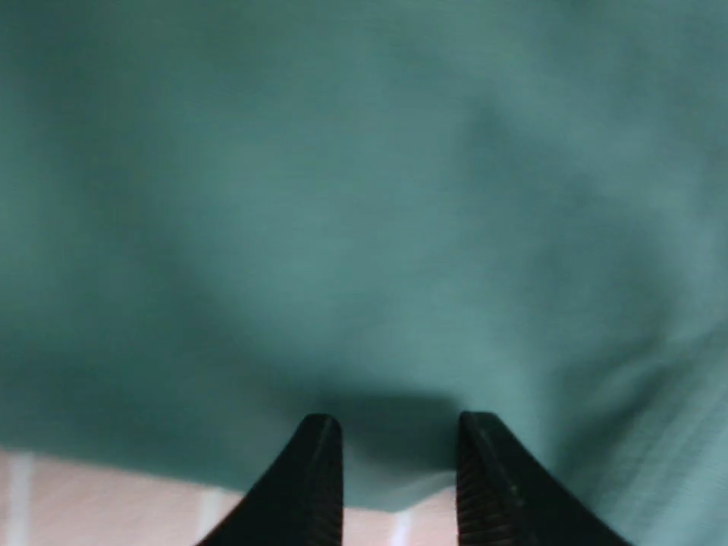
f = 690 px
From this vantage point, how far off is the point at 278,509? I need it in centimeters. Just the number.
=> 8.3
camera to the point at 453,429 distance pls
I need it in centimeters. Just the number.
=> 13.5
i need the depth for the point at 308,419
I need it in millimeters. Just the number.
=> 111
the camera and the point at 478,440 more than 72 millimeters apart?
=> Yes
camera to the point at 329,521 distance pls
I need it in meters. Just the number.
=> 0.098
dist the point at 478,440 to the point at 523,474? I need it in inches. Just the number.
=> 0.5
